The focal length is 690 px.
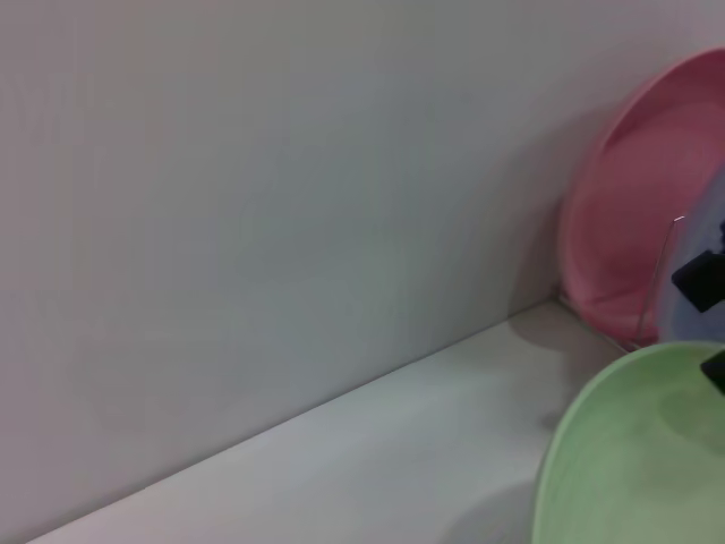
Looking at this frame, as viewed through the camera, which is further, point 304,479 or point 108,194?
point 304,479

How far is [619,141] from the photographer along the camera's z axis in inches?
16.51

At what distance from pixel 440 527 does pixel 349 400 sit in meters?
0.110

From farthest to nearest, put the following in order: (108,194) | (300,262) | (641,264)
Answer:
(641,264) → (300,262) → (108,194)

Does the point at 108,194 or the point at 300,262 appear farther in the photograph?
the point at 300,262

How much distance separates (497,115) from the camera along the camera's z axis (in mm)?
399

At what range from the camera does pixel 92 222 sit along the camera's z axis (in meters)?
0.315

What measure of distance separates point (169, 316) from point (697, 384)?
0.251 m

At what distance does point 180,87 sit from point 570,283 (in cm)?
26.6

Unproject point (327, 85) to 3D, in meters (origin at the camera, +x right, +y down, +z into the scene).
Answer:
(-0.013, -0.092, 0.335)

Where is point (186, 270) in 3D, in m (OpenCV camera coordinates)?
(-0.086, -0.002, 0.353)

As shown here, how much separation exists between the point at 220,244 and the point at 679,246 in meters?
0.233

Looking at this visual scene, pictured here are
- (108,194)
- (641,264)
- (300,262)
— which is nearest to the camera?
(108,194)

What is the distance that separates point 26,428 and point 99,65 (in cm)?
19.3

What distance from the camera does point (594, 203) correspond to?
43.6 cm

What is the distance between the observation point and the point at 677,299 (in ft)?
1.202

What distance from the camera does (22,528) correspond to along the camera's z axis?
395 mm

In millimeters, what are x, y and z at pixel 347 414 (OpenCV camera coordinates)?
(-5, 92, 457)

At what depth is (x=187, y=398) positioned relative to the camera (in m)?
0.402

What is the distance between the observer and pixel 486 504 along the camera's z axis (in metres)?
0.394

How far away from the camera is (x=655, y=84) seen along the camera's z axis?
393 mm

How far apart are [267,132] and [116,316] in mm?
120
